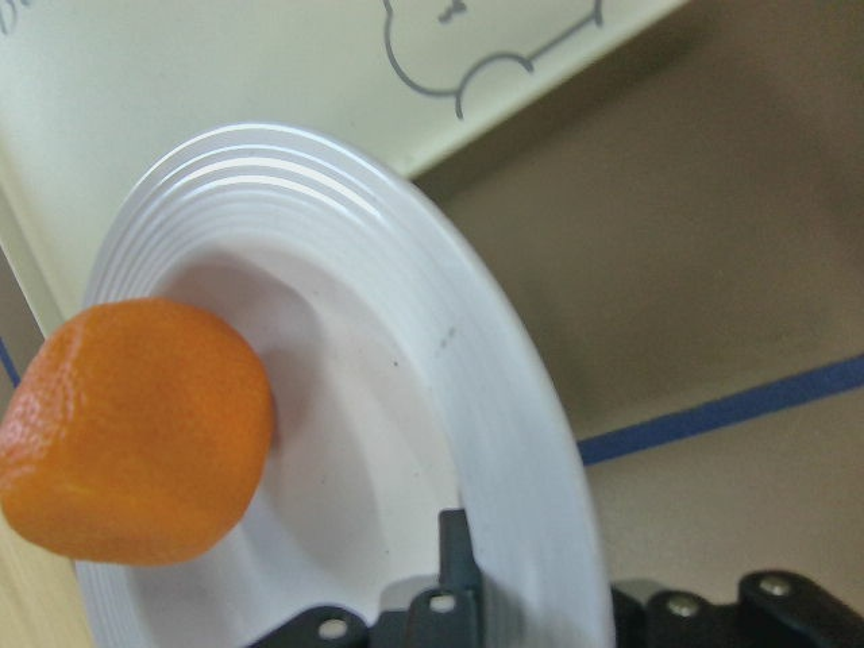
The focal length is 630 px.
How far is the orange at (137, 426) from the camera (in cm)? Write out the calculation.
True size ≈ 8.0 cm
Edge pixels: (137, 300), (137, 563)
Size in the image = 563 - 300 = 263 px
Distance from the camera = focal length * true size / size in the image = 630 * 8.0 / 263 = 19.2 cm
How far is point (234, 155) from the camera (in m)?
0.17
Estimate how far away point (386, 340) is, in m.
0.16
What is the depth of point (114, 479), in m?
0.17
